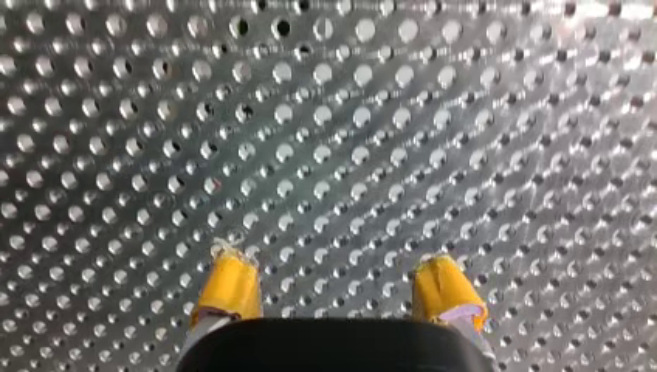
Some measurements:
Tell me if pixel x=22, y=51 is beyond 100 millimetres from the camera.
yes

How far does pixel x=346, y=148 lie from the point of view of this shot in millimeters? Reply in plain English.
The distance between the lens and pixel x=346, y=148 is 234 millimetres.

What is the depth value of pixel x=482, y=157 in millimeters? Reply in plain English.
The z-distance from the camera to pixel x=482, y=157 is 232 millimetres.

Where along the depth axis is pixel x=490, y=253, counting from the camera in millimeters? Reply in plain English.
The z-distance from the camera to pixel x=490, y=253 is 260 millimetres.

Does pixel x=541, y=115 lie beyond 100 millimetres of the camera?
yes

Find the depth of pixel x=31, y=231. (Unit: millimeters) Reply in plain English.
From where the picture was taken, pixel x=31, y=231 is about 260 millimetres away.

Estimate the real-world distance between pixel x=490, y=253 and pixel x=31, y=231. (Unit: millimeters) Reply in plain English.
Going straight from pixel x=490, y=253 to pixel x=31, y=231 covers 255 millimetres.

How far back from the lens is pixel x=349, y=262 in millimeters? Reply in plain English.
Pixel x=349, y=262 lies at roughly 266 millimetres from the camera.

